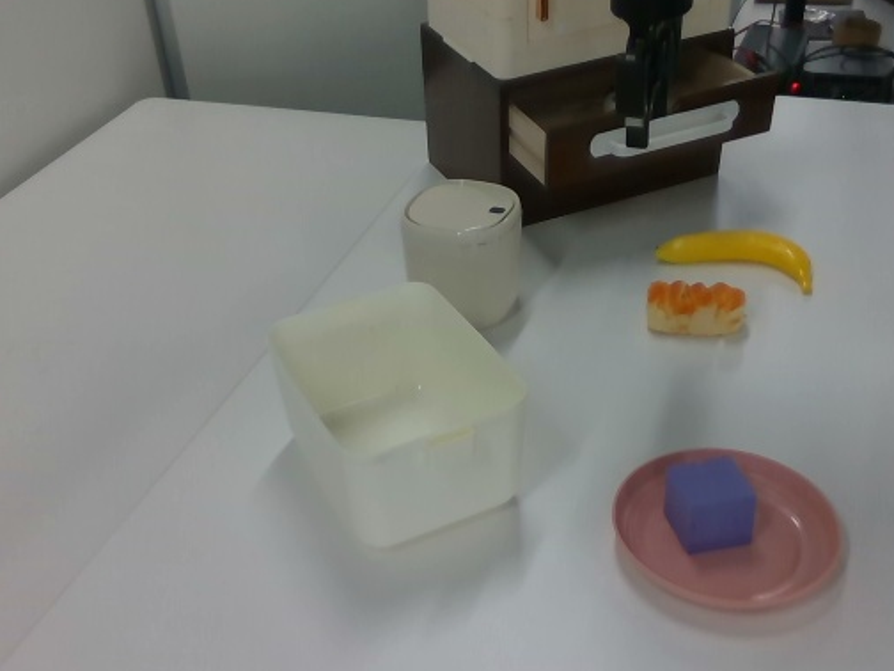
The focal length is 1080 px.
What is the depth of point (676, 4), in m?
0.973
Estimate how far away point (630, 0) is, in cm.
97.6
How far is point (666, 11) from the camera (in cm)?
97.4
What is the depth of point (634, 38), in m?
0.994
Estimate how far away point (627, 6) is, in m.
0.981
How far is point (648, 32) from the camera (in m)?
0.987
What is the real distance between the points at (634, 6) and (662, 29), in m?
0.055
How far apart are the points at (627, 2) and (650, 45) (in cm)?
4.4
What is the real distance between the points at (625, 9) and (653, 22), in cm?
2.8
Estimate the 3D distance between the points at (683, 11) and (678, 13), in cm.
0.7
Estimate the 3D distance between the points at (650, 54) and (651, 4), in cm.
4.6
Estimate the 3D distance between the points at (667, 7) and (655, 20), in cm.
1.5
